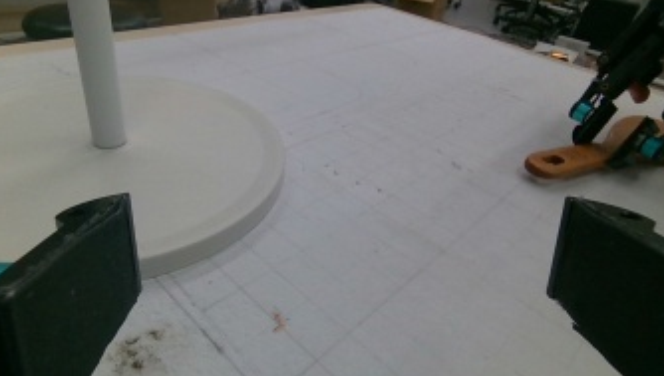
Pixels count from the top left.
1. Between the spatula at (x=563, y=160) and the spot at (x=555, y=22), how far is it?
Roughly 3732 millimeters in a straight line.
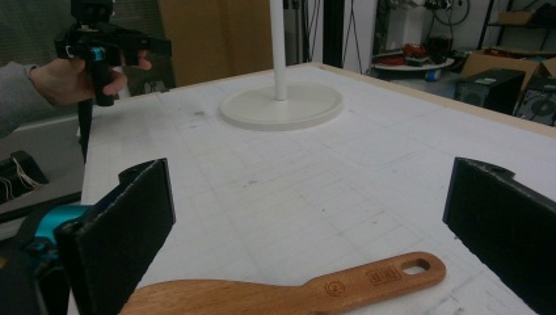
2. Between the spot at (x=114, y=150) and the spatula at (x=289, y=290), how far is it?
Roughly 325 millimeters in a straight line.
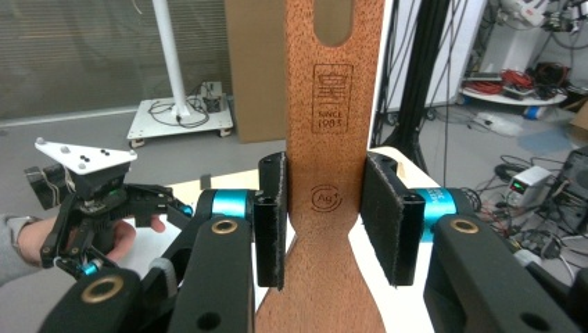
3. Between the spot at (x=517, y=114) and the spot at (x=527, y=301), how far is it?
Roughly 2979 millimeters in a straight line.
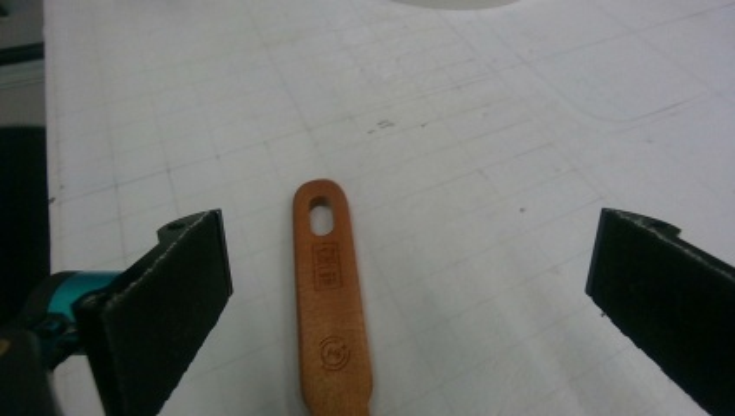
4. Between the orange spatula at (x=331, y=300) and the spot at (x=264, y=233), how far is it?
Roughly 47 millimeters in a straight line.
